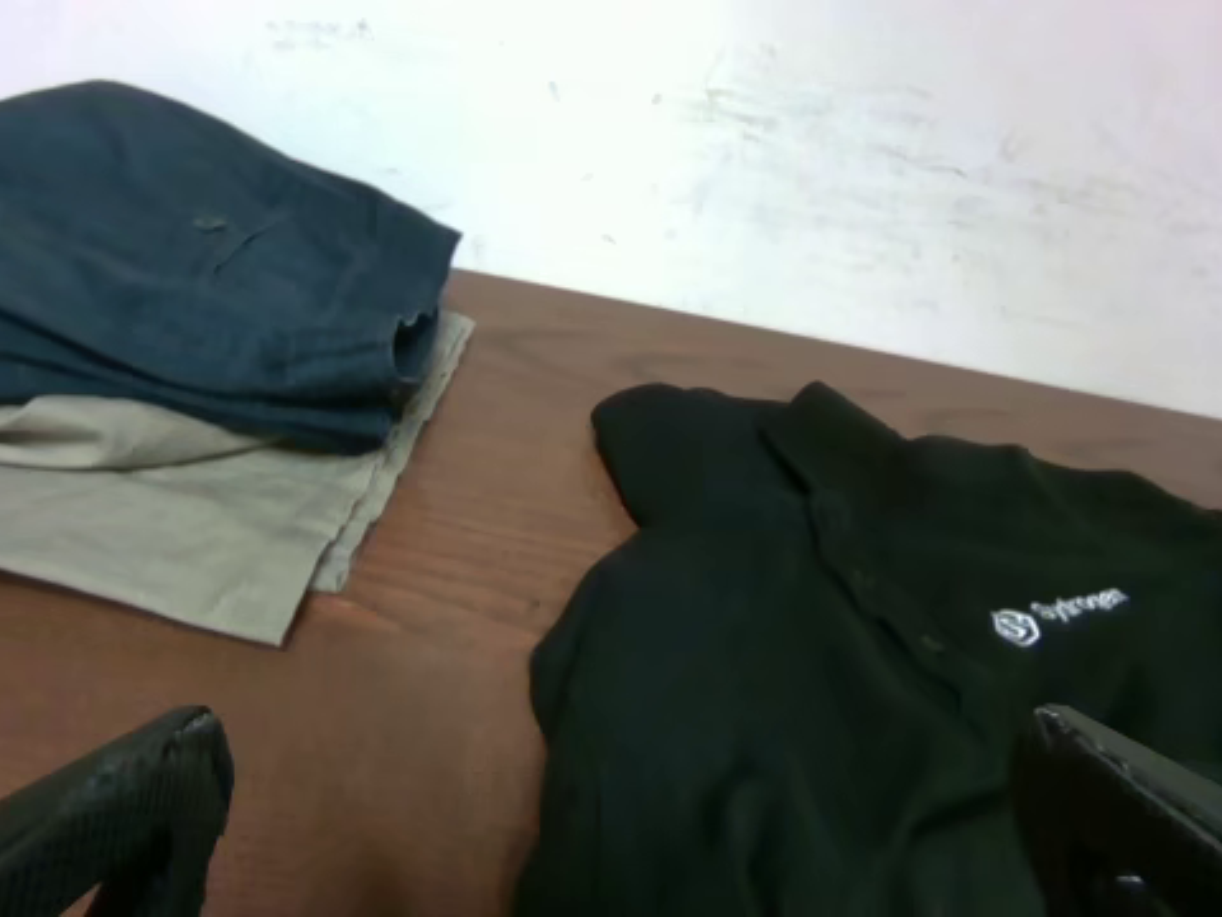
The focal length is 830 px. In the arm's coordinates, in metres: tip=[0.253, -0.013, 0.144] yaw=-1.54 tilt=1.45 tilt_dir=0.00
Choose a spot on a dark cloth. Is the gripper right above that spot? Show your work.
Dark cloth: at (75, 245)
Going straight down, the gripper lands: below the picture
Offset right in the picture ≈ -0.210 m
Offset up in the picture ≈ 0.262 m
Picture right, in the arm's axes = (cos(yaw), sin(yaw)) = (cos(-1.54), sin(-1.54)) = (0.031, -1.000)
Picture up, in the arm's axes = (-sin(yaw), cos(yaw)) = (1.000, 0.031)
Move = offset right × picture right + offset up × picture up = -0.210 × (0.031, -1.000) + 0.262 × (1.000, 0.031) = (0.255, 0.218) m
New position = tip + move = (0.253, -0.013) + (0.255, 0.218) = (0.508, 0.205) m
Distance to move = √(0.255² + 0.218²) = 0.335 m
Lined up (within 0.02 m)? 0.335 ≥ 0.02, so no
